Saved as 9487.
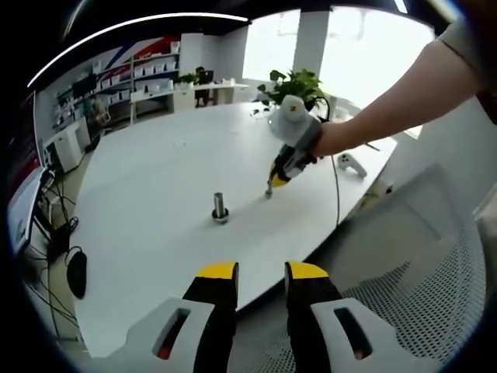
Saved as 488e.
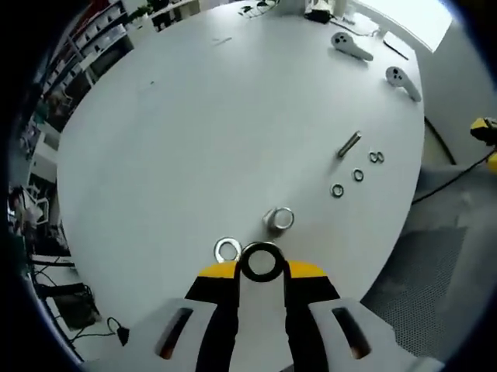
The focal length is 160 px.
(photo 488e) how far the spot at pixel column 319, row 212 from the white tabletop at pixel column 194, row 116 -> Straight line: 0.24 meters.
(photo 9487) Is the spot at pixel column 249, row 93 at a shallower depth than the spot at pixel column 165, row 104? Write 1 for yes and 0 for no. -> 1
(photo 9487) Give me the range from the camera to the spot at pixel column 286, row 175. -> The spot at pixel column 286, row 175 sits about 0.32 meters away.
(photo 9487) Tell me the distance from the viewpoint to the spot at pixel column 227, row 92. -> The depth is 3.06 meters.
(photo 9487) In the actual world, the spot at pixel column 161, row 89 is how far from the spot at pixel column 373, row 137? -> My estimate is 3.49 meters.
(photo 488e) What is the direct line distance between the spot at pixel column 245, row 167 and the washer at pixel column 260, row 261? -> Roughly 0.12 meters in a straight line.
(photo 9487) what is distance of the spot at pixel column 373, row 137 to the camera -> Its depth is about 0.22 meters.
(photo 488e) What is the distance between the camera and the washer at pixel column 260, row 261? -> The depth is 0.19 meters.
